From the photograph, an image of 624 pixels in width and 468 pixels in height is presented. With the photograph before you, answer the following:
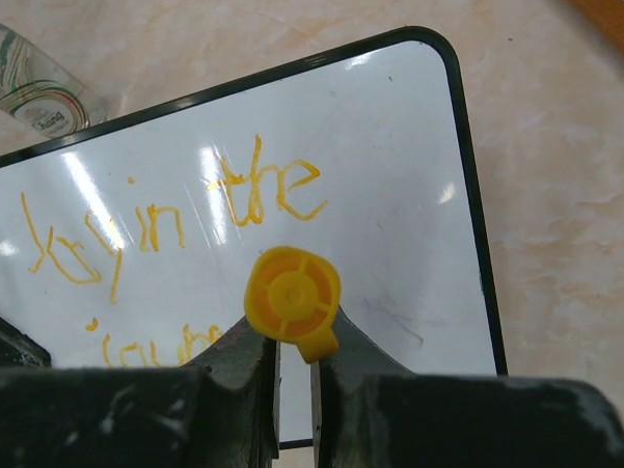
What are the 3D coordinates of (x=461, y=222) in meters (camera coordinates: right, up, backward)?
(0.070, 0.005, -0.190)

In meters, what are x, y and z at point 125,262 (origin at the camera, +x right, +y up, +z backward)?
(-0.102, -0.015, -0.221)

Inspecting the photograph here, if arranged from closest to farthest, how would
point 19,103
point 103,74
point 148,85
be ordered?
1. point 19,103
2. point 148,85
3. point 103,74

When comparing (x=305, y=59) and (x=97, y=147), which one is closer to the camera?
(x=305, y=59)

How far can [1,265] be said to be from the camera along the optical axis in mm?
232

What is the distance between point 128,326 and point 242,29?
32.1cm

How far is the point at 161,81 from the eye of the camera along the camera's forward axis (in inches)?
16.80

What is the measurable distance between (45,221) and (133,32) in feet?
1.13

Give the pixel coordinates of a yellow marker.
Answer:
(293, 302)

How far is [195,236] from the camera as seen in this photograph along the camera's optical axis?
0.21m

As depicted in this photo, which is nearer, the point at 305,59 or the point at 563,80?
the point at 305,59

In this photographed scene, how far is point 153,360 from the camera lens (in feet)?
0.79

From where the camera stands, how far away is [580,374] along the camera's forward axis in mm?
236

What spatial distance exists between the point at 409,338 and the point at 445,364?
25 mm

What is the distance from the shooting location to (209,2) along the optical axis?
44.4 cm

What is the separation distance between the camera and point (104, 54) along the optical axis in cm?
47.3

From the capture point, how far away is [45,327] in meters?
0.24

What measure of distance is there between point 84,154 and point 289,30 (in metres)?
0.26
